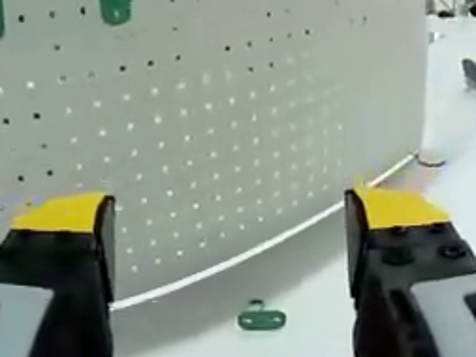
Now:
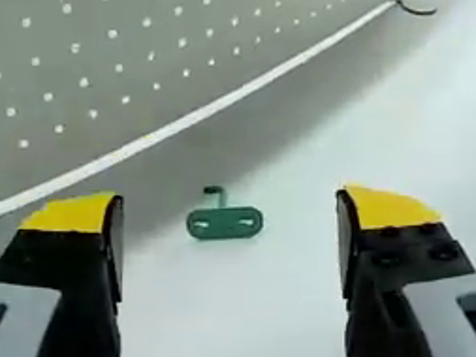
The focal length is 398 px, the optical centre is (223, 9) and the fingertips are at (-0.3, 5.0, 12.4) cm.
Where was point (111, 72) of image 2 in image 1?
[170, 217]
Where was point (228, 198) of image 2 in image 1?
[265, 306]
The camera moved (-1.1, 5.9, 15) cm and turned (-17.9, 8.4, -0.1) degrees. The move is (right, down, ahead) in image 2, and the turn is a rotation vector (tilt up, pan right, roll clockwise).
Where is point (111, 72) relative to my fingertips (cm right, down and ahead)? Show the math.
In image 1: (170, 217)
Lens distortion: too large to triangulate
Estimated depth ≈ 25.2 cm
Right of the camera ≈ -7.3 cm
Down from the camera ≈ 4.2 cm
From the fingertips = (right, down, depth) − fingertips = (-7.3, 4.2, 25.2) − (-0.3, 5.0, 12.4) = (-7.0, -0.8, 12.8) cm
Between the fingers? no
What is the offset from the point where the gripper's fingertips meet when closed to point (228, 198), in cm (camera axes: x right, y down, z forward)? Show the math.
In image 1: (265, 306)
Lens distortion: too large to triangulate
Estimated depth ≈ 24.0 cm
Right of the camera ≈ 0.3 cm
Down from the camera ≈ 12.4 cm
From the fingertips = (right, down, depth) − fingertips = (0.3, 12.4, 24.0) − (-0.3, 5.0, 12.4) = (0.6, 7.4, 11.6) cm
Between the fingers? no
